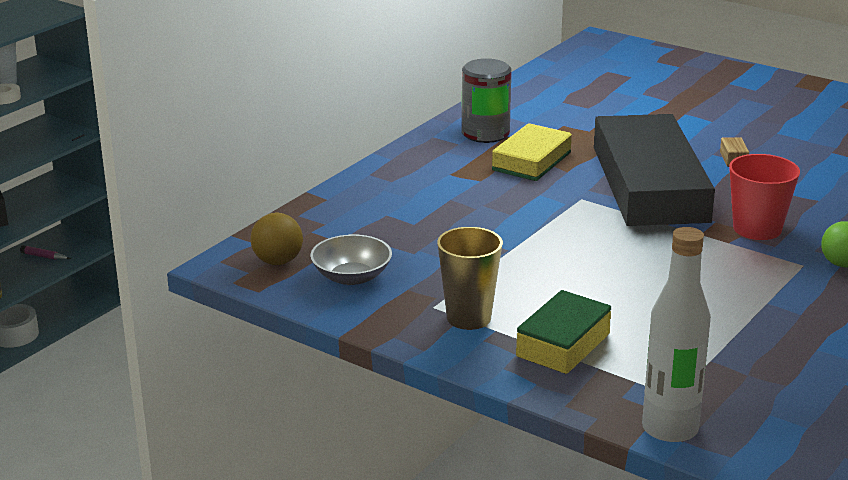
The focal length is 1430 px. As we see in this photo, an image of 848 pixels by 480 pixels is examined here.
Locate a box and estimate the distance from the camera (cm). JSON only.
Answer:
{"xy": [653, 170], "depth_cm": 195.3}

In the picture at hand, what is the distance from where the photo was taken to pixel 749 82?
236.5 cm

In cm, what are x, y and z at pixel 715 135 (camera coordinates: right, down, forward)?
(44.4, -15.9, 218.0)

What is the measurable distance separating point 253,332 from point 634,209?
1.962ft

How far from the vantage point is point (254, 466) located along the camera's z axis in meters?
2.21

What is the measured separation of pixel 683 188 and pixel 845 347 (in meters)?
0.34

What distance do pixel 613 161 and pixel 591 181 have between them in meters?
0.06

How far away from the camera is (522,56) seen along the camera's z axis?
2.56m

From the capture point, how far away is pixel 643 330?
169.0 cm

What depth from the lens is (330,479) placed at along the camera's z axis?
241.0 cm

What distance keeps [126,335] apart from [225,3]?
459mm

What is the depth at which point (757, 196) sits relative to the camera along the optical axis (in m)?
1.85

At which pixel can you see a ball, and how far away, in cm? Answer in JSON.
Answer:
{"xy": [276, 238], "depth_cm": 179.2}

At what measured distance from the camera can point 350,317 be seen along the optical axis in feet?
5.64

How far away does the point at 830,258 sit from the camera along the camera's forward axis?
1.81m

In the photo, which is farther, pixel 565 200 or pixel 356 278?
pixel 565 200

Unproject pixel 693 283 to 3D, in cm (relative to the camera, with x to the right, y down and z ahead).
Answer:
(26.8, 4.3, 142.5)

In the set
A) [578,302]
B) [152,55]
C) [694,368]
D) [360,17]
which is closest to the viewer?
[694,368]
